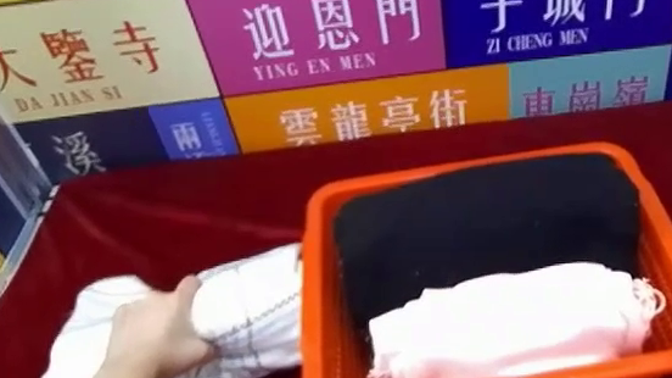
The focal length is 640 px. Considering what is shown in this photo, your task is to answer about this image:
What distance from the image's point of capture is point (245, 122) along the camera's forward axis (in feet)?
3.04

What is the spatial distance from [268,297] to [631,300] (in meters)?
0.33

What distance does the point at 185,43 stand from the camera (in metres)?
0.84

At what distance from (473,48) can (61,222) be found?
0.58 m

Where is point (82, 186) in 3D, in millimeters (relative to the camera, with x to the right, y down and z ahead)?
(-342, -7, 947)

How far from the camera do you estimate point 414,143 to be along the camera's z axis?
0.89 metres

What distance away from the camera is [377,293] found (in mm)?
577

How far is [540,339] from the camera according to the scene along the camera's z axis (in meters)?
0.50

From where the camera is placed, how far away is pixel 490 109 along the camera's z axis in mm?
889

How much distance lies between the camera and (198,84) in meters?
0.88

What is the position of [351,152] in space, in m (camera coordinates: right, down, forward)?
(0.025, -0.052, 0.906)

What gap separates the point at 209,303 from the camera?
2.077 ft

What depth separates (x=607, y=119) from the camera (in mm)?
850

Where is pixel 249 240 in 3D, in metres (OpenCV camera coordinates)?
(-0.102, 0.061, 0.819)

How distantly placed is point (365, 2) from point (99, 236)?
44.7 centimetres

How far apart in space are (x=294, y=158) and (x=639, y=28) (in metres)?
0.50
